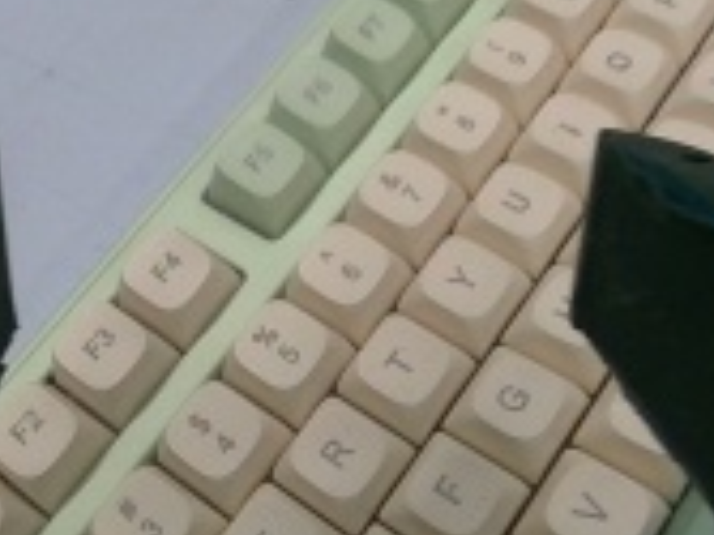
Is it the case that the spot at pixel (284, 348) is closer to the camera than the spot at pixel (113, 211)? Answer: Yes.
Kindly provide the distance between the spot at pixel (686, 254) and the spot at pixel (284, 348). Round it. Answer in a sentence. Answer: The Euclidean distance from the spot at pixel (686, 254) to the spot at pixel (284, 348) measures 3 inches.
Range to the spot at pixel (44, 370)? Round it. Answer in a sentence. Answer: In this image, the depth of the spot at pixel (44, 370) is roughly 7 inches.
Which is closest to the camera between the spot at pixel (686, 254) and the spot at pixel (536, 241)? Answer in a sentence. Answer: Between the spot at pixel (686, 254) and the spot at pixel (536, 241), the one more in the foreground is the spot at pixel (686, 254).
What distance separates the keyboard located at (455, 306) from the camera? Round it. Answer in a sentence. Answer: The z-distance from the camera to the keyboard located at (455, 306) is 6 inches.
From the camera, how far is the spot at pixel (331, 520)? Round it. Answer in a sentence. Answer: The camera sees the spot at pixel (331, 520) at a depth of 6 inches.
